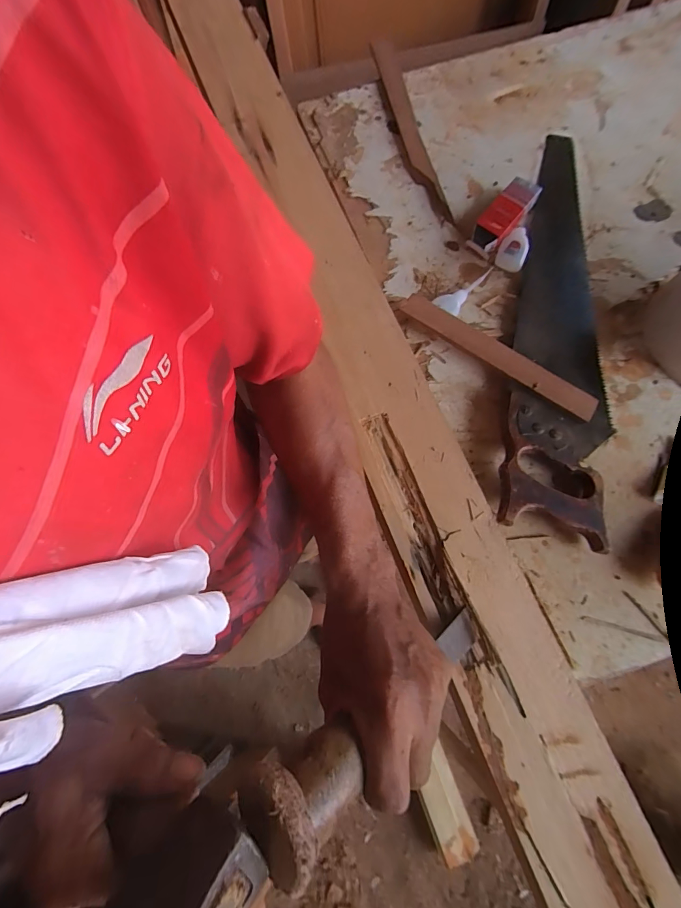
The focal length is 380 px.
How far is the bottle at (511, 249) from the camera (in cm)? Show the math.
Endpoints: (522, 226), (505, 272)
Real size ≈ 6.4 cm
Size in the image = sqrt((522 - 505)^2 + (272 - 226)^2) = 49 px
Distance = focal length * real size / size in the image = 380 * 6.4 / 49 = 49.6 cm
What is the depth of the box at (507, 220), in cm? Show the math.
Endpoints: (531, 183), (474, 250)
Real size ≈ 11.8 cm
Size in the image = sqrt((531 - 474)^2 + (250 - 183)^2) = 88 px
Distance = focal length * real size / size in the image = 380 * 11.8 / 88 = 51.0 cm
